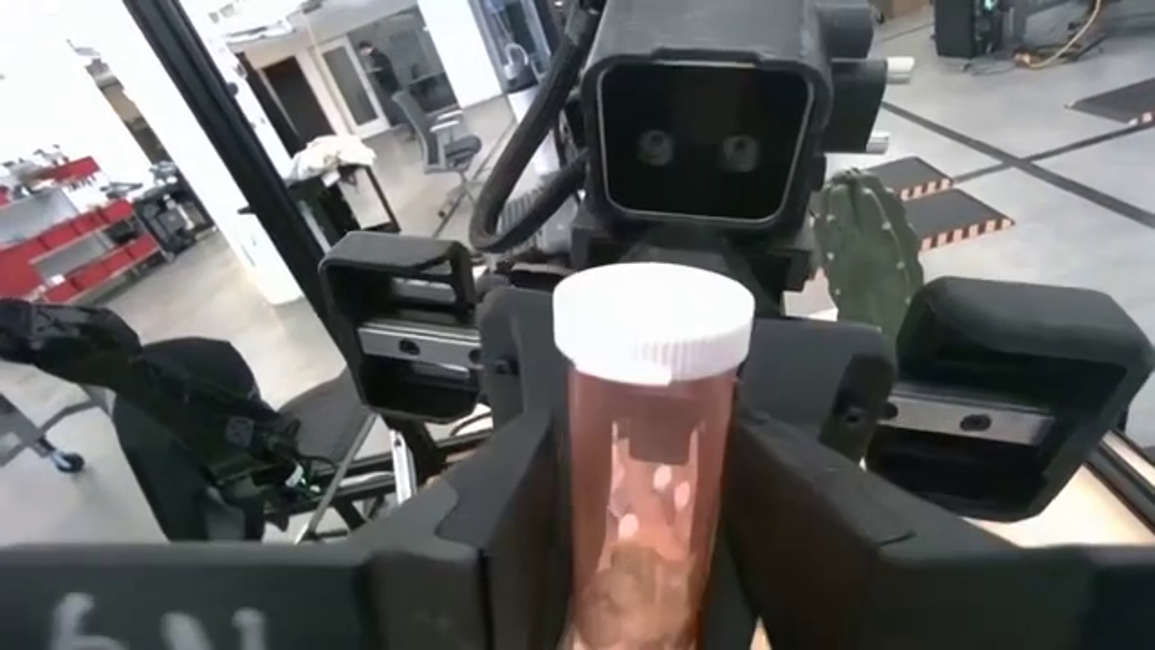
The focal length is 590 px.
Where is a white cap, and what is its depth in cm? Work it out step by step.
Position in the image: (652, 318)
Edges: (554, 325), (751, 325)
Apparent size = 751 - 554 = 197 px
True size ≈ 2.7 cm
Depth = focal length · true size / apparent size = 590 · 2.7 / 197 = 8.1 cm
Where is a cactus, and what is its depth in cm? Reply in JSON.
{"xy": [863, 233], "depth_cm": 41.1}
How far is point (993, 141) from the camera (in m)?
3.06
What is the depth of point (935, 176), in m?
2.96
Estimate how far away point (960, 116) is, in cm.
346.2
